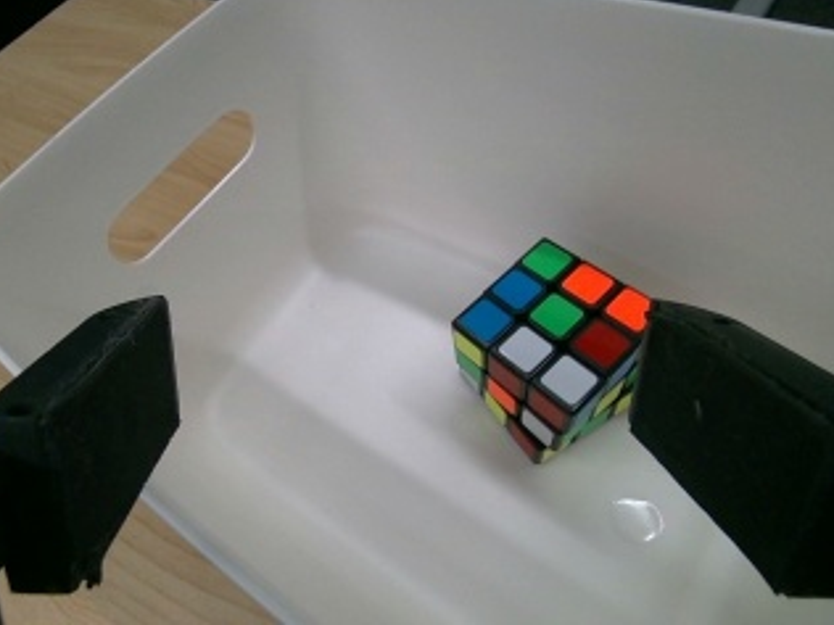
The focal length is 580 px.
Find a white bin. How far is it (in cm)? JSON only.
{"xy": [682, 138], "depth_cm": 19.0}
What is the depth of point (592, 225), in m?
0.24
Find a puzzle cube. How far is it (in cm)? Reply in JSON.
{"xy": [547, 333], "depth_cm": 21.3}
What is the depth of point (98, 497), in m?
0.07
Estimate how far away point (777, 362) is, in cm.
7.3
